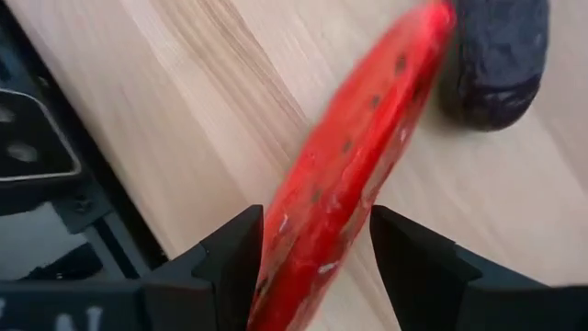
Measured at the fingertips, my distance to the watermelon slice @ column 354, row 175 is 0.02 m.
